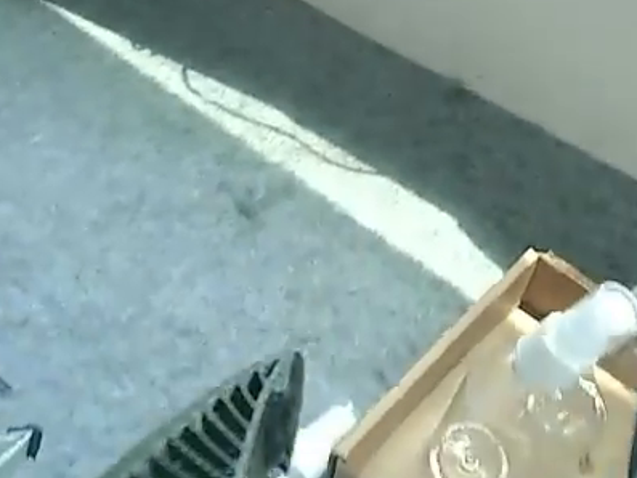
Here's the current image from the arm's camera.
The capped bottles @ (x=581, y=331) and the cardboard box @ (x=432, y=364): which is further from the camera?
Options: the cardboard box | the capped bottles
the cardboard box
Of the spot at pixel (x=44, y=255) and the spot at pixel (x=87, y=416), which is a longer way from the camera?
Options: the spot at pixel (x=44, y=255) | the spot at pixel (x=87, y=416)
the spot at pixel (x=44, y=255)
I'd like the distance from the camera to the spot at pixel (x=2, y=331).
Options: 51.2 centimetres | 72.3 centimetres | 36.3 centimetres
36.3 centimetres
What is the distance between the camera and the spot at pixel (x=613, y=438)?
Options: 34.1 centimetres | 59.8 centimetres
34.1 centimetres
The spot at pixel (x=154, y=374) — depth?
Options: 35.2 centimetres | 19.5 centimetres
35.2 centimetres
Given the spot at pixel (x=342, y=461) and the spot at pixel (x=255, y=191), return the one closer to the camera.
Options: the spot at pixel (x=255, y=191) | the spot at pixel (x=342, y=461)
the spot at pixel (x=342, y=461)
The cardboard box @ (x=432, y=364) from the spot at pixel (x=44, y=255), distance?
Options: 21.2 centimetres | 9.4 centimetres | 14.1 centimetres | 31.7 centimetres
21.2 centimetres
